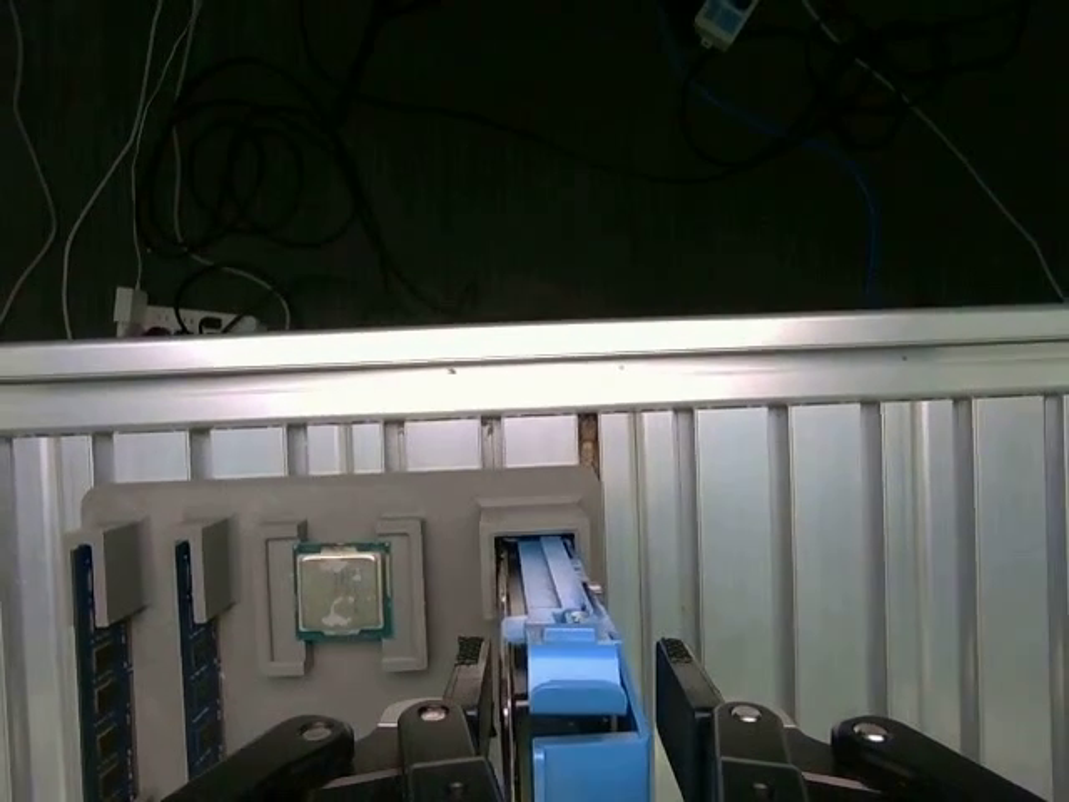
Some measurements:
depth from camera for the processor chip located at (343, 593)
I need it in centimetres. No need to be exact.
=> 25 centimetres
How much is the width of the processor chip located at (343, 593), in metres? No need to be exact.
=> 0.03 metres
